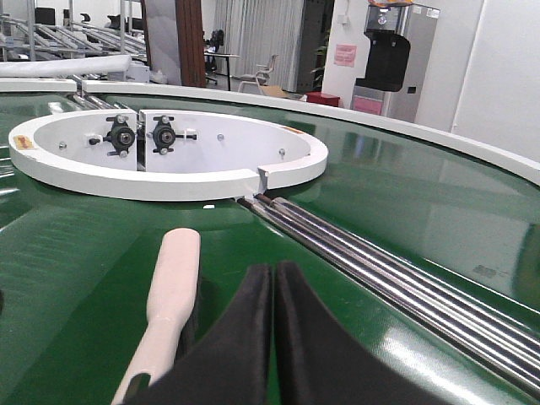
What's the range from the camera to the spot at pixel x=459, y=191? Tell me briefly.
=> 34.3 inches, roughly.
Compare the depth of the spot at pixel x=504, y=353 and the spot at pixel x=379, y=197. Which is farther? Answer in a sentence.
=> The spot at pixel x=379, y=197 is farther.
Determine whether the spot at pixel x=368, y=325 is positioned farther from the camera than the spot at pixel x=477, y=232.
=> No
